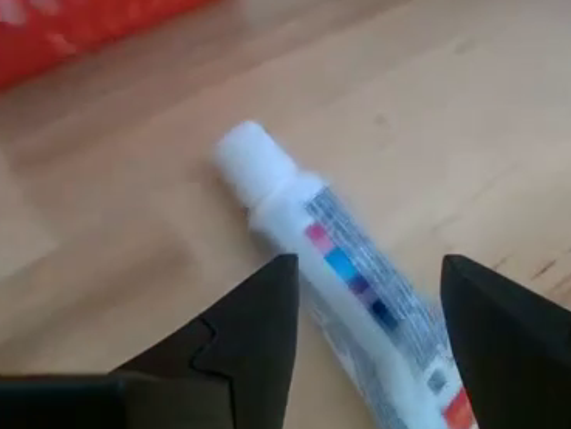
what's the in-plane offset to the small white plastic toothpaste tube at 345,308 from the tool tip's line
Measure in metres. 0.006 meters left, 0.013 meters down
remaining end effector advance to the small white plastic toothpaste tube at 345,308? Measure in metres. 0.010 meters
